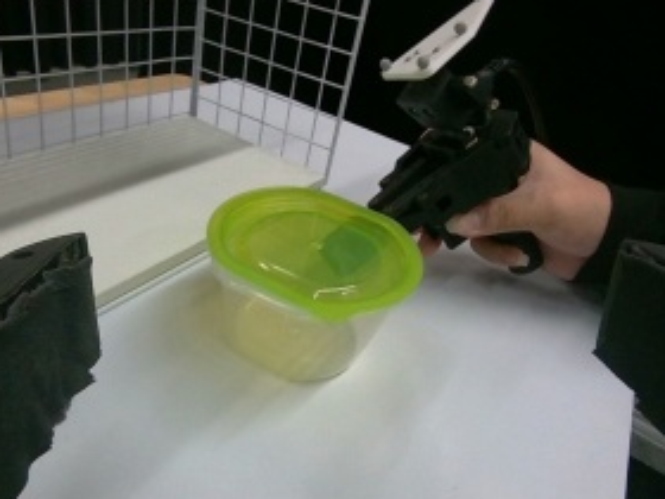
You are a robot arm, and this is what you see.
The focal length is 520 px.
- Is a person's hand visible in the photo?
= Yes, on the right.
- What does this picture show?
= A hand holds a black device against a lidded plastic container on a white table, near a wire grid.
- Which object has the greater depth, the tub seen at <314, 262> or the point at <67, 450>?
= tub seen at <314, 262>
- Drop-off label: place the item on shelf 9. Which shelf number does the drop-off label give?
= The label gives shelf 9.
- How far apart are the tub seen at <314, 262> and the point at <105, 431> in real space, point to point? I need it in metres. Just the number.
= 0.131
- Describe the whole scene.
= A clear plastic container with a green lid sits on a white table. On the right, a hand holds a black gripper-like device up to the container, and a wire grid stands over a pale board at the upper left. Dark gripper fingers show at the left and right edges, and the background is mostly black.
